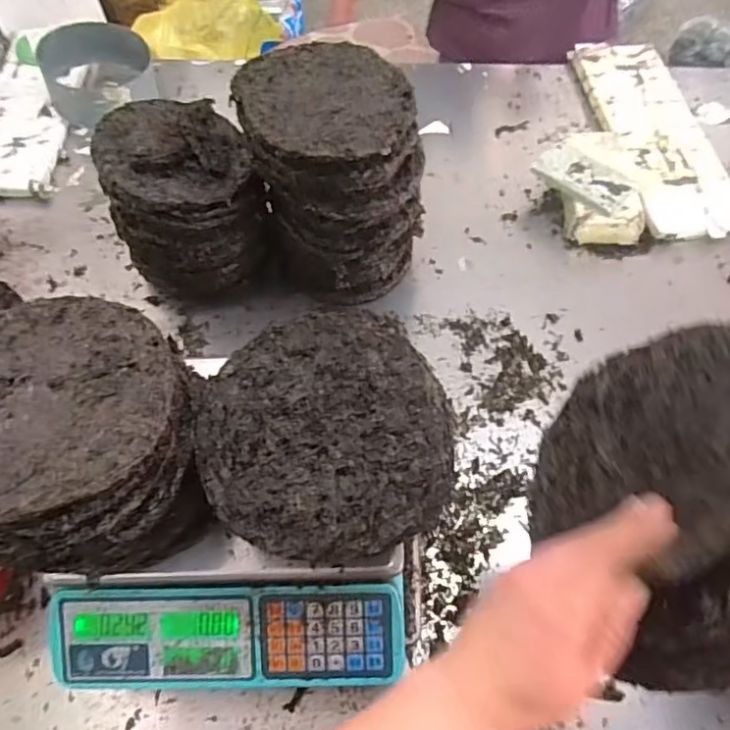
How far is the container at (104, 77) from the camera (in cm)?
106.5
